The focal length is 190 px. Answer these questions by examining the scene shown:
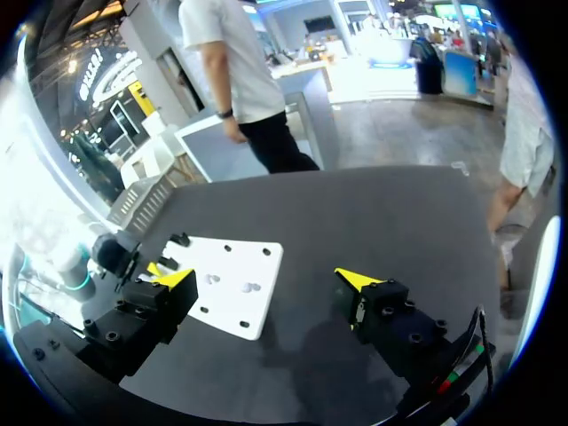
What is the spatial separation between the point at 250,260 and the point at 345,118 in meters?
2.136

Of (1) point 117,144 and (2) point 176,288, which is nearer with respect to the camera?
(2) point 176,288

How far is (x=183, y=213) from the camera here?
19.12 inches

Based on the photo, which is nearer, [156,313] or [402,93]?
[156,313]

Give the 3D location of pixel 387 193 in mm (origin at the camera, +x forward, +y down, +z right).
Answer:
(283, -23, 198)

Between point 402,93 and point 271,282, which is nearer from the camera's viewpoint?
point 271,282

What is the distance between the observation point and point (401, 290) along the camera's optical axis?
6.2 centimetres

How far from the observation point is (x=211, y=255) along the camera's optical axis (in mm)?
343

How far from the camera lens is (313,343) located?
0.186m

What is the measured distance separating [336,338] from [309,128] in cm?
102.1

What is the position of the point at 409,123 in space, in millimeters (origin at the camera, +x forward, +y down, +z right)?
(1444, -876, 1436)

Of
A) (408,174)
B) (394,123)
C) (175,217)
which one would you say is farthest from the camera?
(394,123)

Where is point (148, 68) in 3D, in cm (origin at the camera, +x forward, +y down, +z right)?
(202.8, -239.1, -214.4)

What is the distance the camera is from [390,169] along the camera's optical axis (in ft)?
1.020

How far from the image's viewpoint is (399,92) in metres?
1.837

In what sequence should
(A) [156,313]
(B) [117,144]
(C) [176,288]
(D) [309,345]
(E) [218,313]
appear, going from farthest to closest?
(B) [117,144], (E) [218,313], (D) [309,345], (C) [176,288], (A) [156,313]

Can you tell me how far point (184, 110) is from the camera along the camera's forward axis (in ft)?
9.414

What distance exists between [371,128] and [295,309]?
1.938m

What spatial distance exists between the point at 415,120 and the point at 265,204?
2.119 metres

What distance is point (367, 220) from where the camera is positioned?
0.887 feet

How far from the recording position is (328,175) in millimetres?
372

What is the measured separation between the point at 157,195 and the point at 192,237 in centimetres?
26.6

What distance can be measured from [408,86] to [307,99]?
8.082 feet
